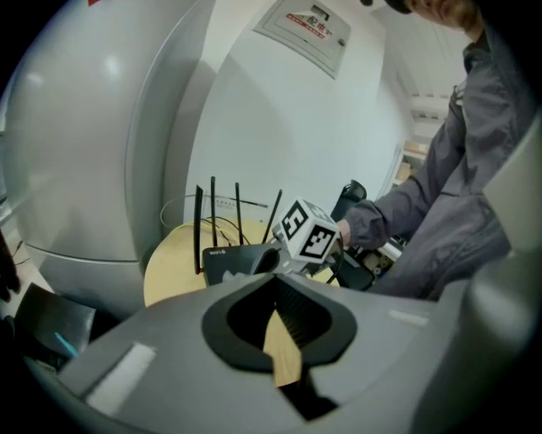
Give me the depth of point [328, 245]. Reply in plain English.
That's 18.9 cm.
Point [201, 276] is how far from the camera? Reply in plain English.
26.6 cm from the camera.
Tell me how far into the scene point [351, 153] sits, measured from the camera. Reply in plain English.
Depth: 75.0 cm.
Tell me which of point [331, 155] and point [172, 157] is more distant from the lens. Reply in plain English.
Point [331, 155], I'd say.
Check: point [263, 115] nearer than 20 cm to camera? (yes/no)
No.
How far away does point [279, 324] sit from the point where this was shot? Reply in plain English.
Looks like 22.6 cm.
